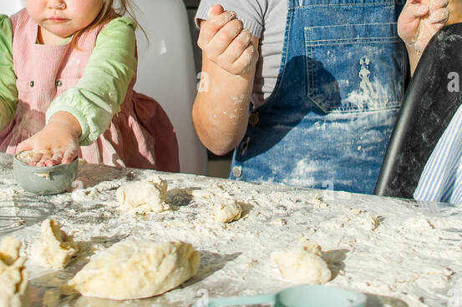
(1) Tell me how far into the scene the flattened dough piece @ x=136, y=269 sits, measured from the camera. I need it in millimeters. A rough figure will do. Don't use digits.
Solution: nine hundred seventy-three millimetres
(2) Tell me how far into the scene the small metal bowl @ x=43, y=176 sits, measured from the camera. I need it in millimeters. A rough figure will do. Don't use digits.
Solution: one thousand one hundred eighty-six millimetres
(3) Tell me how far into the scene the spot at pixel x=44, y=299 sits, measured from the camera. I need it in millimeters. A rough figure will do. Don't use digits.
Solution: nine hundred seventy-four millimetres
